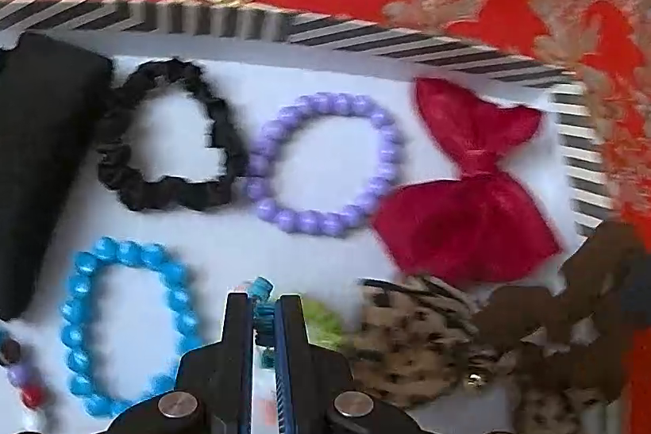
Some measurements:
1. Should the red bow be moved right or left so that it lands in the horizontal middle of the photo?
Left
2. To reach the red bow, does the black scrunchie need to go left or right, judging by the image?
Right
3. Estimate the width of the black scrunchie: is it below 3 cm? Return a boolean.
False
